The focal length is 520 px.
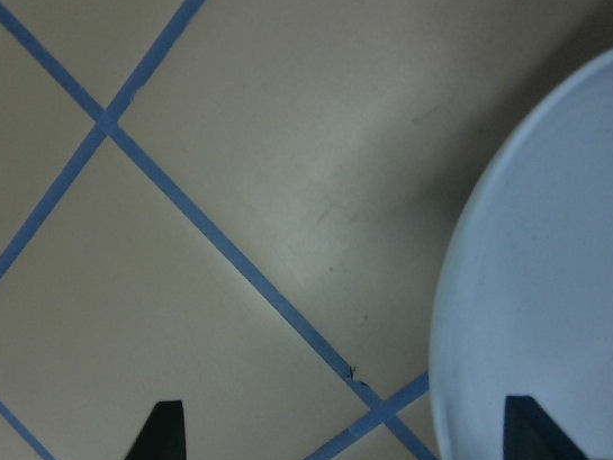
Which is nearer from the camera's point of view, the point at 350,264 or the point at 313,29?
the point at 313,29

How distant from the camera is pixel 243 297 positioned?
311mm

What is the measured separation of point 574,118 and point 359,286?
14.0cm

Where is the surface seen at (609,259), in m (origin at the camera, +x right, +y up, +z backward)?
(0.131, -0.013, -0.227)

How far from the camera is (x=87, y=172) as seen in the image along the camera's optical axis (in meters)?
0.32

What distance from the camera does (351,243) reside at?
0.937ft

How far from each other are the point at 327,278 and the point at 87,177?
16.0cm

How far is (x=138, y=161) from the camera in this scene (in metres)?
0.30

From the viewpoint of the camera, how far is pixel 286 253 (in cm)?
29.7

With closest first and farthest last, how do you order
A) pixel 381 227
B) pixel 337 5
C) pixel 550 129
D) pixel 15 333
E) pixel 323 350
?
1. pixel 550 129
2. pixel 337 5
3. pixel 381 227
4. pixel 323 350
5. pixel 15 333

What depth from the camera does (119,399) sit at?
35.7 cm

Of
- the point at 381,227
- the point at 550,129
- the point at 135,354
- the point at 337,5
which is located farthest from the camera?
the point at 135,354

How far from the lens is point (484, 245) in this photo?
0.21m

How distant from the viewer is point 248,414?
333 mm

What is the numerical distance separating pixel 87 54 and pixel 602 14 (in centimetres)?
26.4

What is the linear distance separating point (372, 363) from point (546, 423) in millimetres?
177

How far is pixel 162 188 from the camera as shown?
306 mm

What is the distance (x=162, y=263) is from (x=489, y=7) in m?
0.23

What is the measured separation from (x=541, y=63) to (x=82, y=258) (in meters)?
0.28

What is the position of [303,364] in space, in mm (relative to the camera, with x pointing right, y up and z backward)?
(-2, -81, -313)

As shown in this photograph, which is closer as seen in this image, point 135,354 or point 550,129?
point 550,129

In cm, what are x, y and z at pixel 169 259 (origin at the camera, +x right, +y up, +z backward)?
(-8.4, -1.8, -31.8)

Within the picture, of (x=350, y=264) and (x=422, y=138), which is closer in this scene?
(x=422, y=138)
